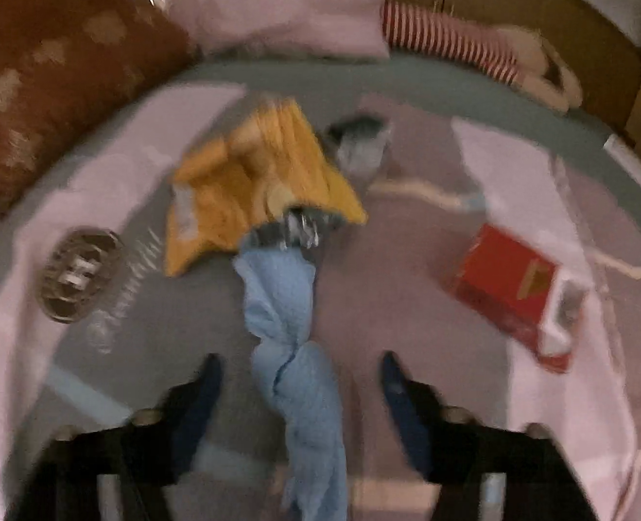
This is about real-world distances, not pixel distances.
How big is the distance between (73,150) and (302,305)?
36.5cm

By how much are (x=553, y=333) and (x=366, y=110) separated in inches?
11.66

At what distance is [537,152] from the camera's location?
318 millimetres

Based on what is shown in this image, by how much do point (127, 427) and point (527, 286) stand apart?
19.9 cm

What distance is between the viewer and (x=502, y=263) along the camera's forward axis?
0.520 ft

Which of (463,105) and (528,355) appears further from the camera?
(463,105)

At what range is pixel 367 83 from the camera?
390 mm

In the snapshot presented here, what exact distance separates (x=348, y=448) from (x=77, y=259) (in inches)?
8.63

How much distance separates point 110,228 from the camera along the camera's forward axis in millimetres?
187

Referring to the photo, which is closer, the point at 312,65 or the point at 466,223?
the point at 466,223

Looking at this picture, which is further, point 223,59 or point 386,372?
point 223,59

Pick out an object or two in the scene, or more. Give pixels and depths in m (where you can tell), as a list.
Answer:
- twisted blue cloth [295,355]
- quilt [404,268]: 0.181 m
- small grey-silver scrap [358,144]: 0.182 m
- red carton [513,287]: 0.148 m
- crumpled yellow snack wrapper [258,185]: 0.154 m

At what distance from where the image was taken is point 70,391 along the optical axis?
4.47 inches

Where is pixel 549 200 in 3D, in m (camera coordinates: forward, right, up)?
(0.250, 0.249, 0.069)

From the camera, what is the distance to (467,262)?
0.161m

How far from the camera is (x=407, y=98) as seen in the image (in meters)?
0.364

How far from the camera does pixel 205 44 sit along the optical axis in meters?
0.463

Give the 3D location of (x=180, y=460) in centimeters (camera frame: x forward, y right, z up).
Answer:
(6.3, -3.9, -5.6)
